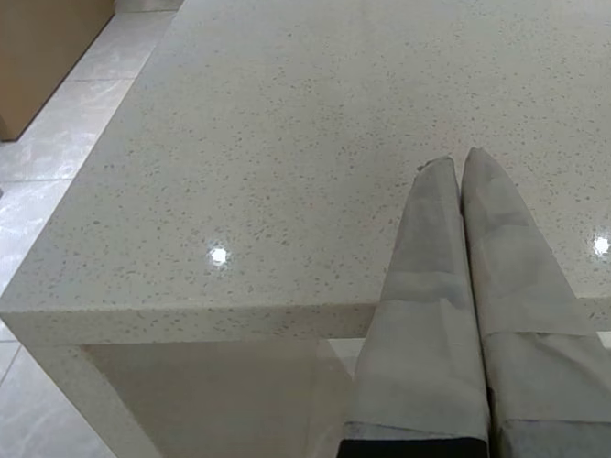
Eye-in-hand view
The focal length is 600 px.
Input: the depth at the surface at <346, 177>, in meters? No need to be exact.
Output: The camera is 0.46 m from the surface at <346, 177>.
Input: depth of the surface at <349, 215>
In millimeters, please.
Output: Around 433 mm.
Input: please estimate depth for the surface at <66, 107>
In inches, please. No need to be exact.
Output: Its depth is about 91 in.
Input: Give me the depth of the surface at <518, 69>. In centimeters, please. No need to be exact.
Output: Looks like 55 cm.
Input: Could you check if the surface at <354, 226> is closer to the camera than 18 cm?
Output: no
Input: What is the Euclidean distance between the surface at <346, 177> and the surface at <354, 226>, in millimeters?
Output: The distance is about 56 mm.
